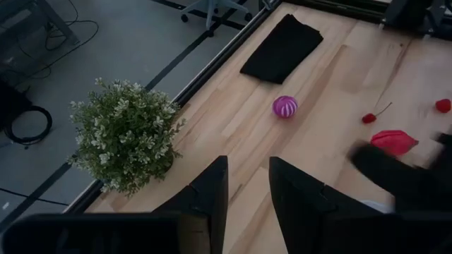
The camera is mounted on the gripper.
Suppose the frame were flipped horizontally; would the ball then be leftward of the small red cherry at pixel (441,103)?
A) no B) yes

A

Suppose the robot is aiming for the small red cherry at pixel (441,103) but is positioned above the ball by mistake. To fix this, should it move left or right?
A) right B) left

A

